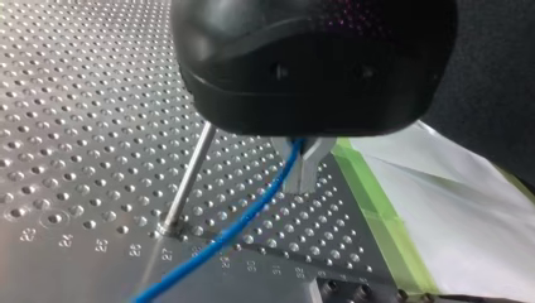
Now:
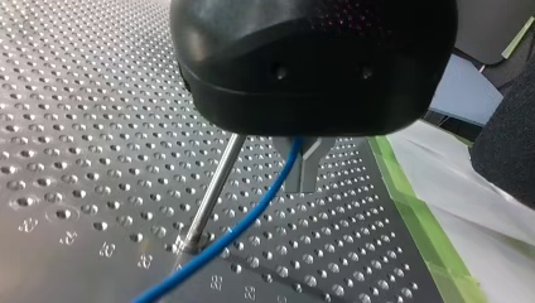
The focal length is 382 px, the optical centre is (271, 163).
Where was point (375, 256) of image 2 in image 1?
[321, 212]
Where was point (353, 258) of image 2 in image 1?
[304, 216]
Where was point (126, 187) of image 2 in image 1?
[102, 182]
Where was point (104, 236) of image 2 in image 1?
[95, 234]
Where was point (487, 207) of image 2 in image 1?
[413, 147]
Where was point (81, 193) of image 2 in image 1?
[64, 196]
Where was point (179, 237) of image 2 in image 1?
[159, 224]
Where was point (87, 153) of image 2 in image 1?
[58, 153]
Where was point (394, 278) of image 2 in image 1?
[337, 228]
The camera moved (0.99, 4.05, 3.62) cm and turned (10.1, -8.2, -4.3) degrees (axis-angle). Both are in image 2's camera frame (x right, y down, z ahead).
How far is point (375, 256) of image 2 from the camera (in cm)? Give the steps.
In image 1: (321, 212)
Lens distortion: small
Corrected for the turn = (321, 212) rotated by (-10.1, 8.2, 4.3) degrees = (375, 292)
Parallax in y = 292 - 256 = 36 px
Pixels from centre = 292 - 163 = 129 px
Depth = (focal length * move down - pixels from centre * move ahead) / parallax = (382 * 4.05 - 129 * 3.62) / 36 = (1547.1 - 466.98) / 36 = 1080.12 / 36 = 30.0 cm
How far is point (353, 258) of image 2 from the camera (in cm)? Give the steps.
In image 1: (304, 216)
Lens distortion: small
Corrected for the turn = (304, 216) rotated by (-10.1, 8.2, 4.3) degrees = (356, 294)
Parallax in y = 294 - 258 = 36 px
Pixels from centre = 294 - 163 = 131 px
Depth = (focal length * move down - pixels from centre * move ahead) / parallax = (382 * 4.05 - 131 * 3.62) / 36 = (1547.1 - 474.22) / 36 = 1072.88 / 36 = 29.8 cm
